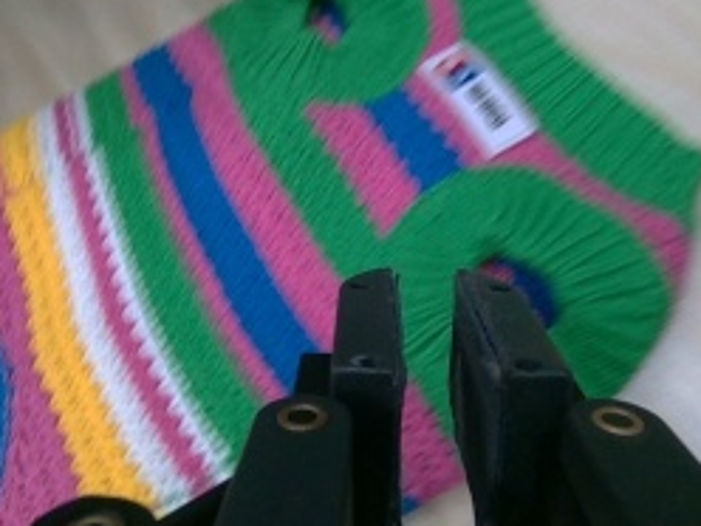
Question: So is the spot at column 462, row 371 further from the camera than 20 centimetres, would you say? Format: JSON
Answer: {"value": false}

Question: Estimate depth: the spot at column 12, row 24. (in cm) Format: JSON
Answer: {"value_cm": 24}

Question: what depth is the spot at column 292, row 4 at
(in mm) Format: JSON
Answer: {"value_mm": 201}

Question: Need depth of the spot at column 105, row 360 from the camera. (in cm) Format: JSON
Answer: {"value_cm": 17}

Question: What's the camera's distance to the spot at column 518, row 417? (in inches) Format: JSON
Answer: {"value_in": 3}

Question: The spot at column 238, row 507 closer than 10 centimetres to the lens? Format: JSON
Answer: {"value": true}

